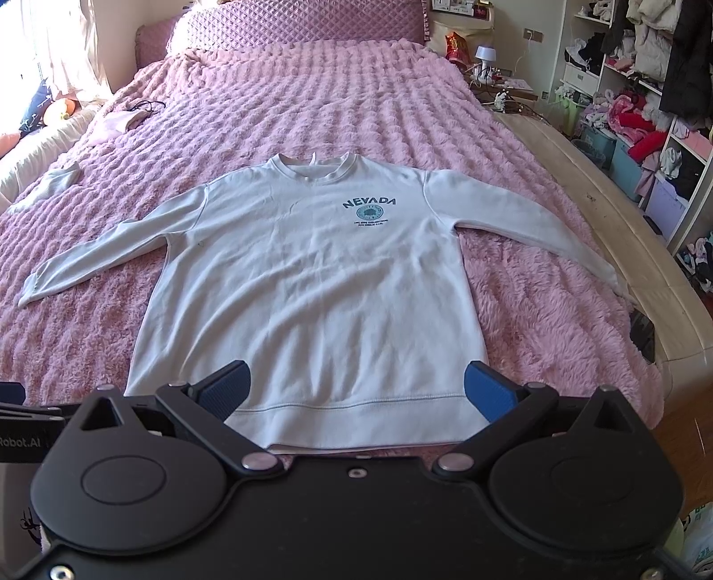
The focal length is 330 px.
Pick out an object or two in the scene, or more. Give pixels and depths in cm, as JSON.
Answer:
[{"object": "bed", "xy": [557, 321], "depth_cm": 37.1}, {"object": "sweatshirt", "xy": [308, 286], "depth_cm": 43.5}]

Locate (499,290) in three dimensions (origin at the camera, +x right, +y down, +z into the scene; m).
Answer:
(0.189, 0.007, 0.421)

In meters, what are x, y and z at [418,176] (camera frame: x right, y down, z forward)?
(0.117, -0.215, 0.626)

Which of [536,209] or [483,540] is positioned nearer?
[483,540]

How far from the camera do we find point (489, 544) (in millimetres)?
36

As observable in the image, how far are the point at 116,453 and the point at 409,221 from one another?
0.514m

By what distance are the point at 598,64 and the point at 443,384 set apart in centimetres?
253.1

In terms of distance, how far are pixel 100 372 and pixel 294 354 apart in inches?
11.14

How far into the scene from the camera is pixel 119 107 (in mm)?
1110

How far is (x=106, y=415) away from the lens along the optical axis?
0.217 feet

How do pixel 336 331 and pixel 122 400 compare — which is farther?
pixel 336 331

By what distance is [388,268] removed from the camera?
0.453m

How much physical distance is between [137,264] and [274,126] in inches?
23.57

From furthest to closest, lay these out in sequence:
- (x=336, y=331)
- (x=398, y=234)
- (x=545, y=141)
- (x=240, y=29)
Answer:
(x=240, y=29)
(x=545, y=141)
(x=398, y=234)
(x=336, y=331)

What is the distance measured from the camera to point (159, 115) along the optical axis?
1058 mm

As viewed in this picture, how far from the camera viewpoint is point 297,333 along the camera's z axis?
388mm

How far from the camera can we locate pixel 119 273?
18.07 inches

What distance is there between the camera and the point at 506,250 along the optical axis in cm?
47.1
